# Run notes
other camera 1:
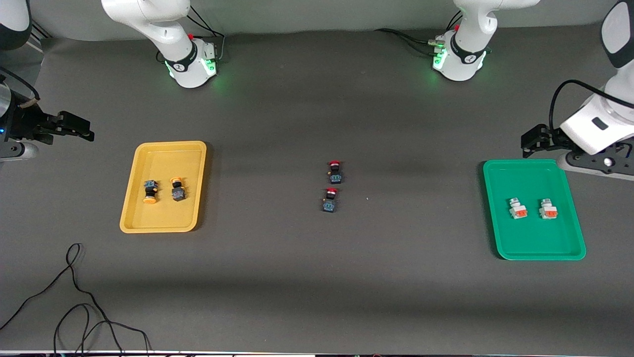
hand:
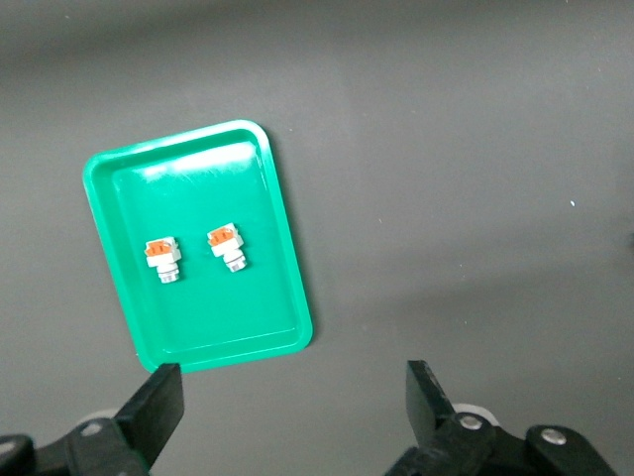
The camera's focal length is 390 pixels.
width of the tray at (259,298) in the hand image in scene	264 mm
